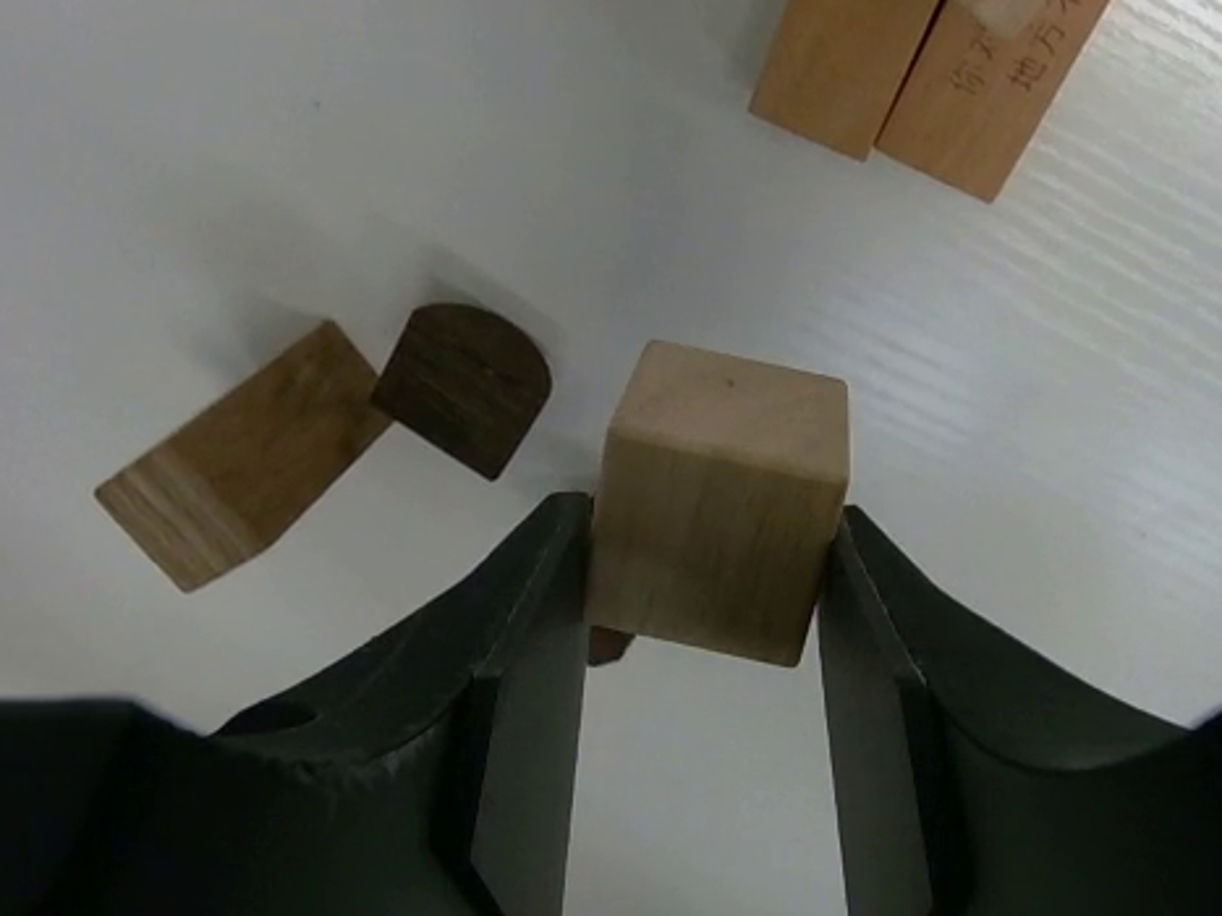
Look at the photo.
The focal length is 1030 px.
Between the claim that the dark brown block at (469, 380) is further left than the tan cube at (726, 477) and the claim that the tan cube at (726, 477) is further left than the dark brown block at (469, 380), which is mistaken, the second claim or the first claim? the second claim
A sideways reach starts at the dark brown block at (469, 380) and ends at the tan cube at (726, 477). Which image direction is that, left or right? right
